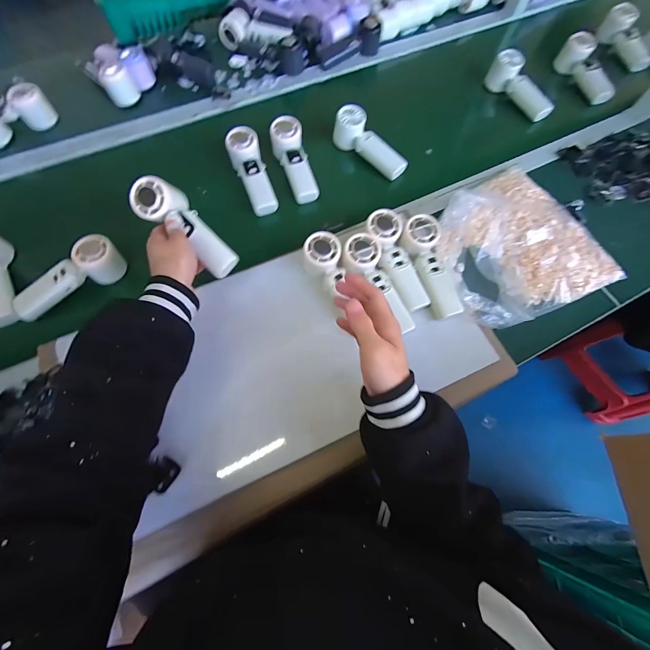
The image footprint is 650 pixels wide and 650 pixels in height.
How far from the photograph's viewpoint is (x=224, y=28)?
706mm

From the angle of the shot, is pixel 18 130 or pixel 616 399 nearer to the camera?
pixel 18 130

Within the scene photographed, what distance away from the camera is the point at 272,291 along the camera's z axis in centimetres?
50.9

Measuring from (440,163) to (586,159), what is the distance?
23.30 inches

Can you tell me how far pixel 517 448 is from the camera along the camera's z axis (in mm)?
1075

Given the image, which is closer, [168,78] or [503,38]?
[168,78]

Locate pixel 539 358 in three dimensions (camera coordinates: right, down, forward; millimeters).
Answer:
(767, 120, 1101)

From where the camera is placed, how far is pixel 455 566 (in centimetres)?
26.4

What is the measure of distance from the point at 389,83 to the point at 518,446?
50.25 inches

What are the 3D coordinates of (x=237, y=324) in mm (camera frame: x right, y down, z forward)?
(-138, 0, 484)

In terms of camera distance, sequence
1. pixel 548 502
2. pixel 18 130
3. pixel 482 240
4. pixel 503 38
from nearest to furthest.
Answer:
pixel 482 240 < pixel 18 130 < pixel 503 38 < pixel 548 502

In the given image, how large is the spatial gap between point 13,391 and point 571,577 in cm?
91.7

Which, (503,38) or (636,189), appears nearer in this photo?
(636,189)

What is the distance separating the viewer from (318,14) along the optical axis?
0.726 m

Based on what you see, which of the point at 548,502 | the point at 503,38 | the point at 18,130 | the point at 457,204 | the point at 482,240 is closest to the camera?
the point at 457,204

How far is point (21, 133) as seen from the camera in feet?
2.093

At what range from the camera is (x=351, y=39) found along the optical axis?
0.707m

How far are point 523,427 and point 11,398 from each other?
1342mm

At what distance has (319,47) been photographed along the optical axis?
2.373ft

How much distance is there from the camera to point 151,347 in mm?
318

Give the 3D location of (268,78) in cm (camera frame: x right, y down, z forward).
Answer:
(-12.9, -55.7, 69.4)

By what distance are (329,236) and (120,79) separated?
579 millimetres

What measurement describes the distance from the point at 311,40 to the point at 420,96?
0.446m
